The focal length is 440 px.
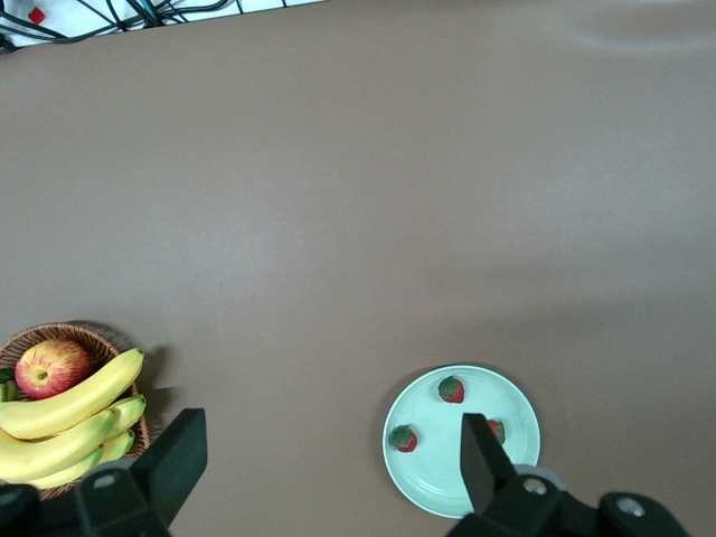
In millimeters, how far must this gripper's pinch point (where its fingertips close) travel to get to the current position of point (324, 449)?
451

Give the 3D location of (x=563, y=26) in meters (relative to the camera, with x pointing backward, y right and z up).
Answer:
(-0.551, 0.259, 0.317)

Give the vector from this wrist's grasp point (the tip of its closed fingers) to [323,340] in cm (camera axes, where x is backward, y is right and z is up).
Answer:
(-41.0, -3.9, -2.7)

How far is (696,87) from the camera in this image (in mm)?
547

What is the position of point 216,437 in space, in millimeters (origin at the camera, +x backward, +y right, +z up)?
(-584, -196, -223)

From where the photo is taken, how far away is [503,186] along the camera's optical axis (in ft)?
1.835

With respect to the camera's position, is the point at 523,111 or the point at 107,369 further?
the point at 523,111

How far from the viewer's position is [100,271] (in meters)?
0.581

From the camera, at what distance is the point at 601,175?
55.4 centimetres

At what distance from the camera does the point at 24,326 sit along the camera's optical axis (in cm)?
58.6

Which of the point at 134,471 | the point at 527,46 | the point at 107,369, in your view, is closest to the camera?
the point at 134,471

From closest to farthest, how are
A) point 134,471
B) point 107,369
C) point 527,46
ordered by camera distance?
point 134,471, point 107,369, point 527,46

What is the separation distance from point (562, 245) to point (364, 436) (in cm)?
36.1

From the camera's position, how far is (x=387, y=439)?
0.565 m

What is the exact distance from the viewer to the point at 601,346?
562 mm

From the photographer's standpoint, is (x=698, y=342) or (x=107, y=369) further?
(x=698, y=342)

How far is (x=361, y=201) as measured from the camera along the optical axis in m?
0.566

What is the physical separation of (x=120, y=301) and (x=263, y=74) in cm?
35.8

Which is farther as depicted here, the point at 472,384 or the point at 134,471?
the point at 472,384

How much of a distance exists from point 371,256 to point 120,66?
16.53 inches

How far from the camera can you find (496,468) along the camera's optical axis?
0.116 meters

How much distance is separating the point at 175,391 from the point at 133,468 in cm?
51.7

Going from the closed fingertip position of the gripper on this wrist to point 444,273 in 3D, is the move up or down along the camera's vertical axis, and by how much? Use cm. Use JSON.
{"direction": "up", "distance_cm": 6.2}

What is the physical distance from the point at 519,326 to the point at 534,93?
301mm

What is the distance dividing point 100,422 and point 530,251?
1.852 ft

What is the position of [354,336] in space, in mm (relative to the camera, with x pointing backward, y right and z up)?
(-573, -10, -83)

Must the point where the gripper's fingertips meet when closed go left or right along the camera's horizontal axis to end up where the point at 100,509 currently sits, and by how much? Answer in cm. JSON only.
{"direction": "left", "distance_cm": 4.6}
